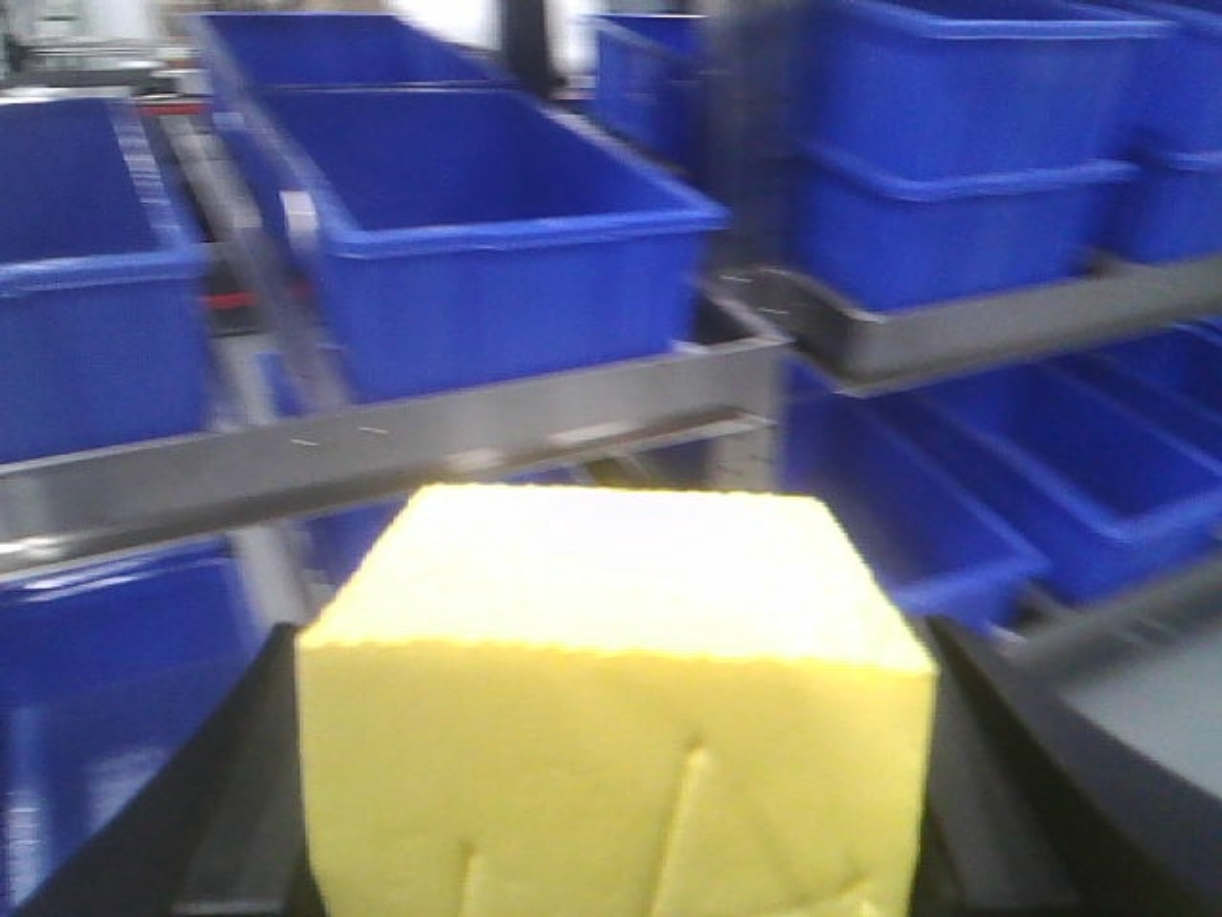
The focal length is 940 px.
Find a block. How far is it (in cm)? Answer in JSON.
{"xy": [587, 702], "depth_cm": 7.7}
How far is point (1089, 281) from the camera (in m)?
1.143
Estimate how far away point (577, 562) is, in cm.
9.0
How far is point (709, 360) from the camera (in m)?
0.952
